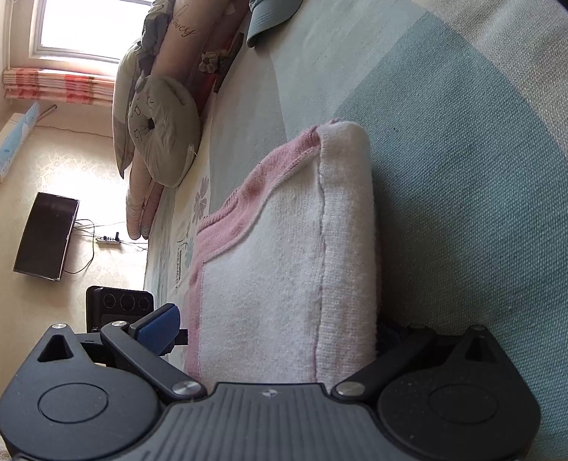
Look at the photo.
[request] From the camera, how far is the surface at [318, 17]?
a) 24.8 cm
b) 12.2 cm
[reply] a
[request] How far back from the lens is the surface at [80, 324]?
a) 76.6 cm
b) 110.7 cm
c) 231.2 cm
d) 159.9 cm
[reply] d
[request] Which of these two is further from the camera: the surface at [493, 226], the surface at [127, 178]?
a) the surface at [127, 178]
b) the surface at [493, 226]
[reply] a
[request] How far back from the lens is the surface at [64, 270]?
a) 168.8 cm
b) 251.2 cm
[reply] a
